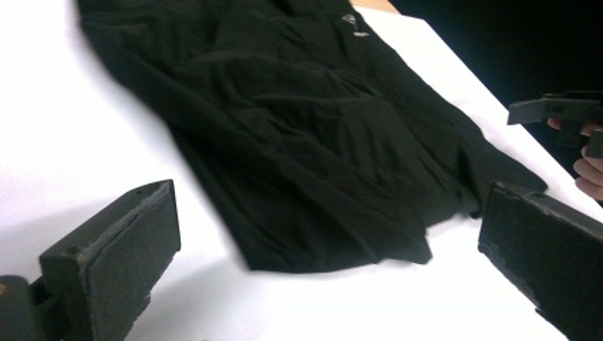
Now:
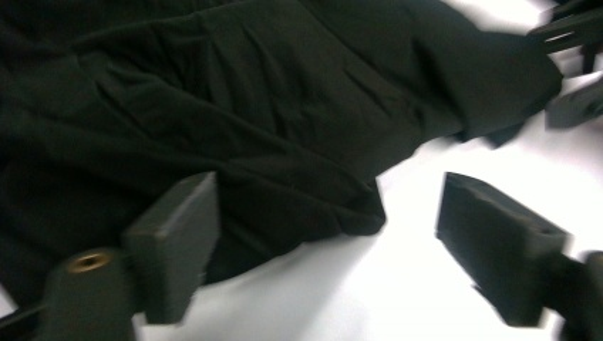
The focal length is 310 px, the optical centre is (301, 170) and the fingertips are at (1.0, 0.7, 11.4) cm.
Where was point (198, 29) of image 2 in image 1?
[336, 111]
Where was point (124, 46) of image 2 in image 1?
[283, 108]
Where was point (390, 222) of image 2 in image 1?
[434, 259]
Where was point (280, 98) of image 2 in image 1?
[380, 165]
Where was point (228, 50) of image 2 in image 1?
[352, 129]
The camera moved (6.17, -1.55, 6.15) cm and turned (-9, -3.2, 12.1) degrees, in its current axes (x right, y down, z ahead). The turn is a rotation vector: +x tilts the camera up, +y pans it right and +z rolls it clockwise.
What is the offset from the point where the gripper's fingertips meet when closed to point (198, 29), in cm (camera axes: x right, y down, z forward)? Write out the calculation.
Same point in image 1: (336, 111)
Lens distortion: small
With the camera's turn undone = (336, 111) rotated by (9, 3.2, -12.1) degrees = (336, 50)
Parallax in x = 336 - 198 = 138 px
Pixels from centre = 336 - 301 = 35 px
Depth = (focal length · move right - pixels from centre · move ahead) / parallax = (310 · 6.17 - 35 · 6.15) / 138 = (1912.7 - 215.25) / 138 = 1697.45 / 138 = 12.3 cm
Right of the camera = (x - centre x) · depth / focal length = (198 - 301) · 12.3 / 310 = -4.1 cm
Down from the camera = (y - centre y) · depth / focal length = (29 - 170) · 12.3 / 310 = -5.6 cm
From the fingertips = (right, down, depth) - fingertips = (-4.1, -5.6, 12.3) - (1.0, 0.7, 11.4) = (-5.1, -6.3, 0.9) cm
Would closing now pinch that exact spot? no
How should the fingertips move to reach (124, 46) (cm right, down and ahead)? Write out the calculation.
Same point in image 1: (283, 108)
Lens distortion: small
With the camera's turn undone = (283, 108) rotated by (9, 3.2, -12.1) degrees = (281, 60)
Parallax in x = 281 - 124 = 157 px
Pixels from centre = 281 - 301 = -20 px
Depth = (focal length · move right - pixels from centre · move ahead) / parallax = (310 · 6.17 - (-20) · 6.15) / 157 = (1912.7 - (-123)) / 157 = 2035.7 / 157 = 13.0 cm
Right of the camera ≈ -7.6 cm
Down from the camera ≈ -5.3 cm
From the fingertips = (right, down, depth) - fingertips = (-7.6, -5.3, 13.0) - (1.0, 0.7, 11.4) = (-8.6, -6.0, 1.6) cm
Would closing now pinch that exact spot? no
